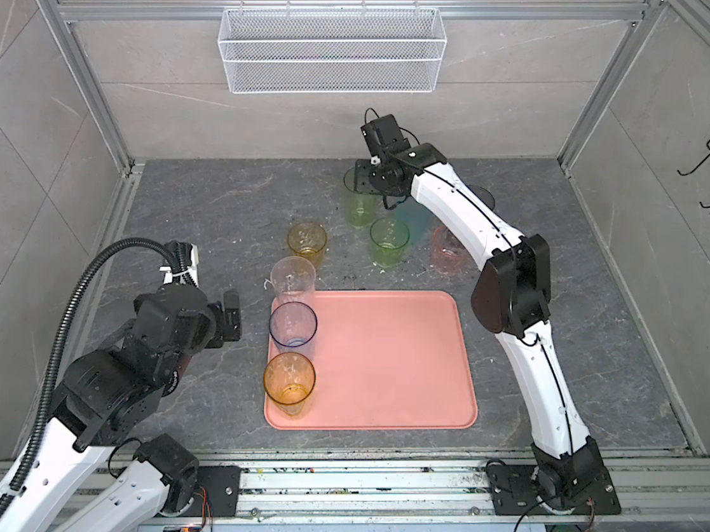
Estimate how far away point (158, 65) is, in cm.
105.3
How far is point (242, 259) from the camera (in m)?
1.043
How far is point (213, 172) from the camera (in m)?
1.216
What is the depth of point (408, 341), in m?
0.915
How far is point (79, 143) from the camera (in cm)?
104.5
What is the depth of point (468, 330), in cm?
93.2
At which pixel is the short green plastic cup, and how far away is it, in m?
(388, 238), 1.058 m
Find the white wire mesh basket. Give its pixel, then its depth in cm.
(270, 58), 96.0 cm
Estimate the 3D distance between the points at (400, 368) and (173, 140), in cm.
80.3
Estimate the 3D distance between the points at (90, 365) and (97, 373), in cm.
1.2
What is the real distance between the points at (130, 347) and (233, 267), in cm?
53.3
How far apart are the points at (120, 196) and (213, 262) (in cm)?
37.4
